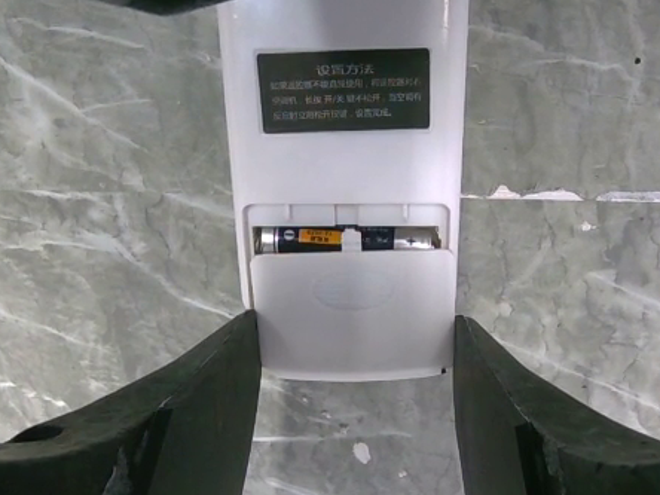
Relative to the camera, the black label sits at a depth of 13 cm.
The real-world length of the black label comes to approximately 4 cm.
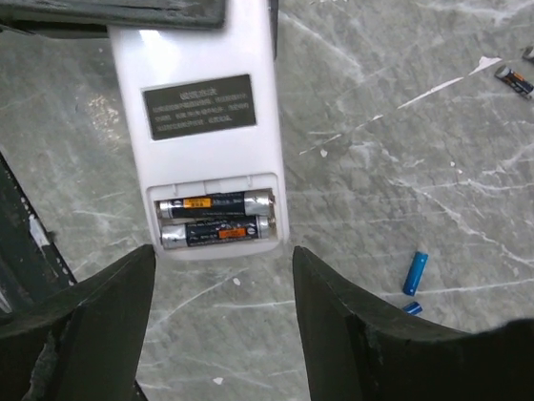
Relative to the camera, the grey-and-black battery at column 253, row 227 sits at a depth of 14 cm.
The real-world length of the grey-and-black battery at column 253, row 227 comes to approximately 4 cm.
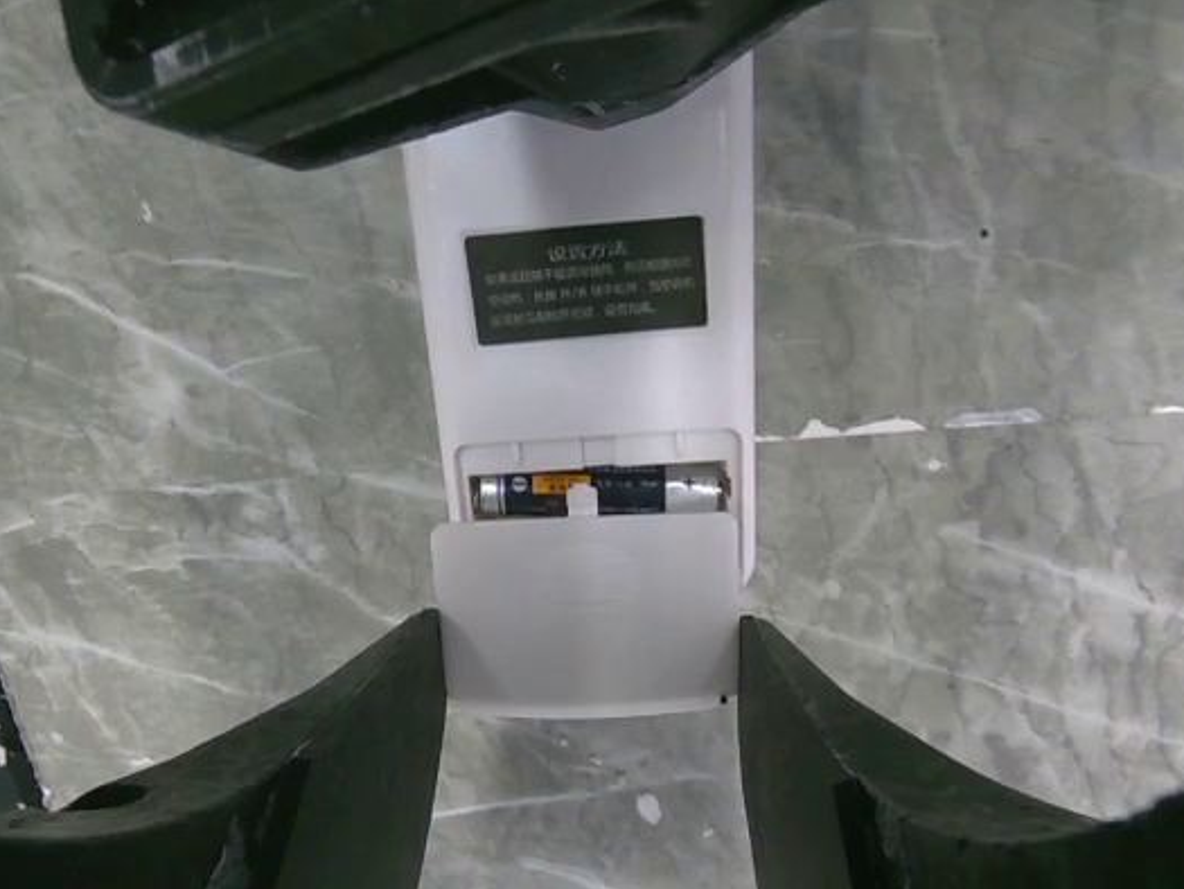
Relative to the camera, the black label sits at a depth of 14 cm.
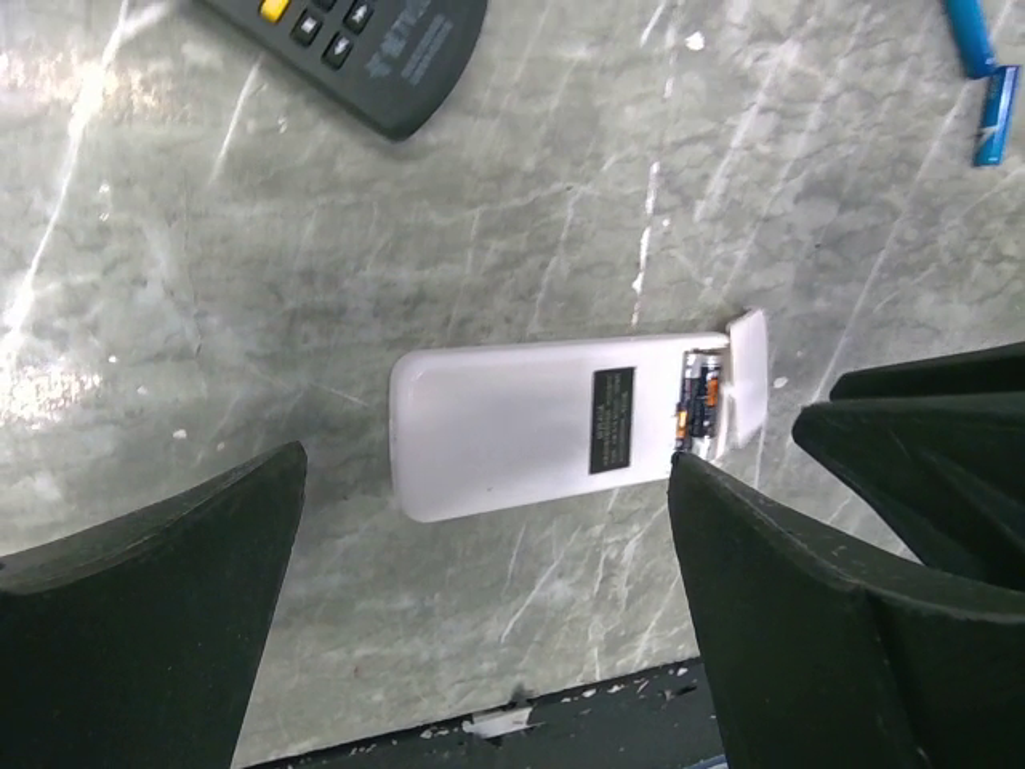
Relative to the camera, the black remote sits at a depth of 15 cm.
